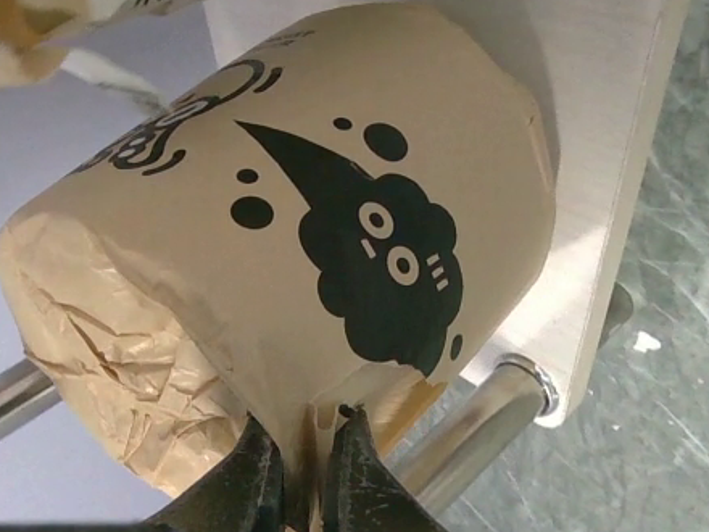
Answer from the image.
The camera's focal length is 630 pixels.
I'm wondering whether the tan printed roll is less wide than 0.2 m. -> Yes.
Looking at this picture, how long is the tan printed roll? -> Roughly 0.139 m.
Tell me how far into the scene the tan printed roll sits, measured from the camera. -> Roughly 0.122 m.
